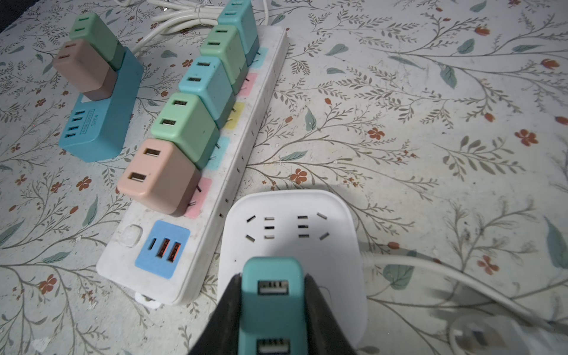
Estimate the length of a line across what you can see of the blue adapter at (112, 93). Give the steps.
Physical span ≈ 15.8 cm
Edges: (83, 160), (131, 52)
Apparent span = √((131 - 83)² + (160 - 52)²) = 118 px
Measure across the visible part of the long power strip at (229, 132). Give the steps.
Physical span ≈ 28.9 cm
Edges: (139, 293), (285, 33)
Apparent span = √((285 - 139)² + (293 - 33)²) = 298 px
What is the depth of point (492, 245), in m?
0.150
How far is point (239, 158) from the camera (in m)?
0.184
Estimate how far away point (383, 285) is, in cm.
14.9
